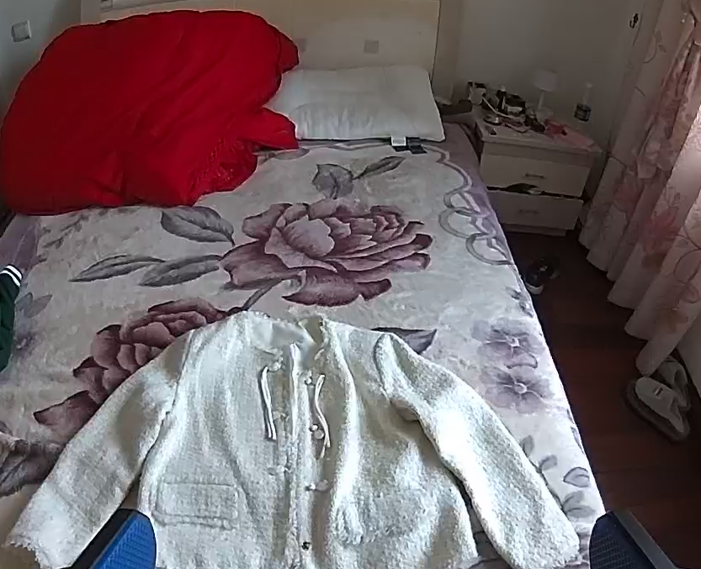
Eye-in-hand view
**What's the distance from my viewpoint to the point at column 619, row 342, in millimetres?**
1662 mm

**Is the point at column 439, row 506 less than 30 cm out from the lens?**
no

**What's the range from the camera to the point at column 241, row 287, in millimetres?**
1157 mm

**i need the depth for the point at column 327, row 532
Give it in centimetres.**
70.4 cm

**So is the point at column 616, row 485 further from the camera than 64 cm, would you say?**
yes

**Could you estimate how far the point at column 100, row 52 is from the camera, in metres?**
1.468 m

